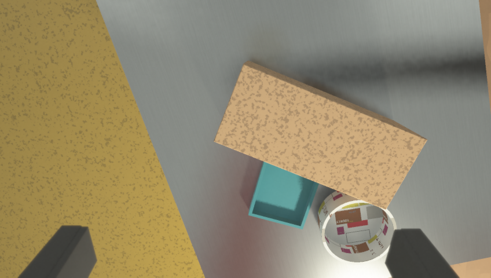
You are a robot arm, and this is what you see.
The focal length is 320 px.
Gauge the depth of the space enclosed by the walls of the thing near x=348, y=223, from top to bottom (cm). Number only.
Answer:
4
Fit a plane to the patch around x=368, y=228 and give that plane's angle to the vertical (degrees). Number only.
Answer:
90
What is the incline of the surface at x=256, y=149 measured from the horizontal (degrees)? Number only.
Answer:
0
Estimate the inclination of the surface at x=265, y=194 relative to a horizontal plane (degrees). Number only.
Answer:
0
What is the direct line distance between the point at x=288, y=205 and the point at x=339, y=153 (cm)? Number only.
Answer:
14
